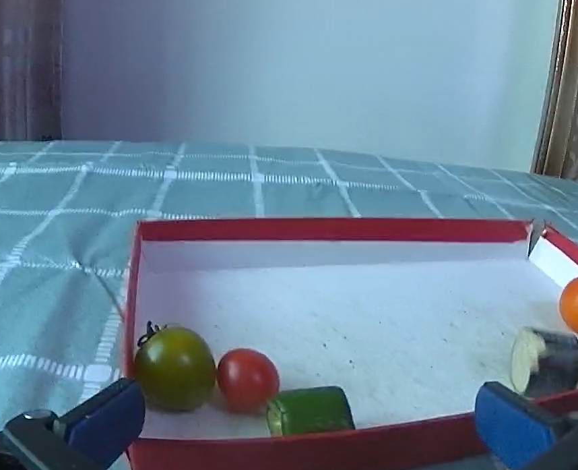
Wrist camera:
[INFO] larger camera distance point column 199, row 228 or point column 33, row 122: Point column 33, row 122
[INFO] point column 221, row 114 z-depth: 1.23 metres
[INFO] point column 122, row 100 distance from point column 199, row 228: 1.06 metres
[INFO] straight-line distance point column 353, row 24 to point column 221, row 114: 0.39 metres
